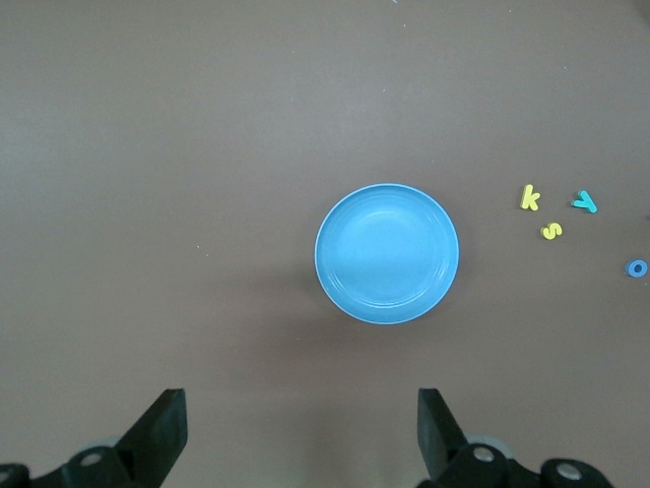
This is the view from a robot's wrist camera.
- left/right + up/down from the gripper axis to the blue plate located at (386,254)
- Just 9.2 cm to the right and 1.9 cm up.
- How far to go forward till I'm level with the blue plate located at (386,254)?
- The blue plate located at (386,254): 39.7 cm.
